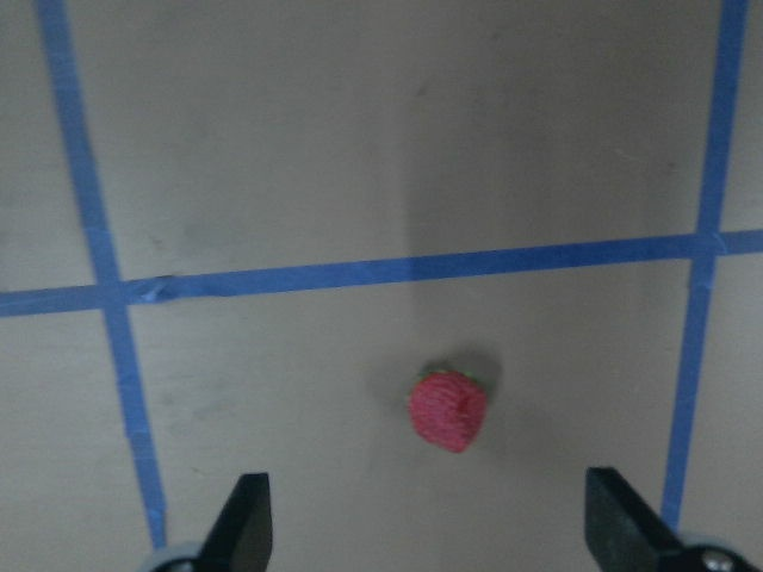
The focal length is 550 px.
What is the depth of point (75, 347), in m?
0.220
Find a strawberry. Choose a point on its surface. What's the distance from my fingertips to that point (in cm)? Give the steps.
Where the fingertips would meet: pixel (425, 487), depth ≈ 16.0 cm
Strawberry: pixel (446, 402), depth ≈ 21.0 cm
Forward = object depth − fingertip depth = 21.0 − 16.0 = 5.0 cm
Right of the fingertips ≈ 1.2 cm
Down from the fingertips ≈ -1.4 cm
Distance = √(forward² + right² + down²) = √(5.0² + 1.2² + (-1.4)²) = 5.3 cm
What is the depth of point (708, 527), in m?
0.264
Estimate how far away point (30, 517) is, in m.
0.242
